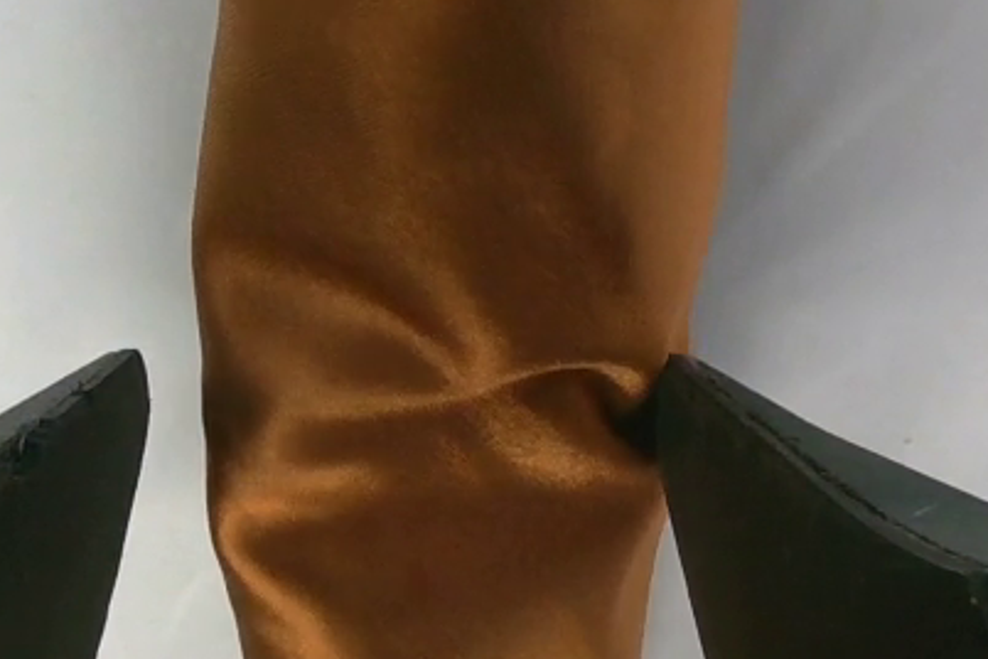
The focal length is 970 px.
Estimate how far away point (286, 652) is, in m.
0.144
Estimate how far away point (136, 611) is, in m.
0.205
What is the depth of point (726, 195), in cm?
16.0
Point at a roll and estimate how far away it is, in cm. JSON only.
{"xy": [453, 281], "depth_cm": 12.9}
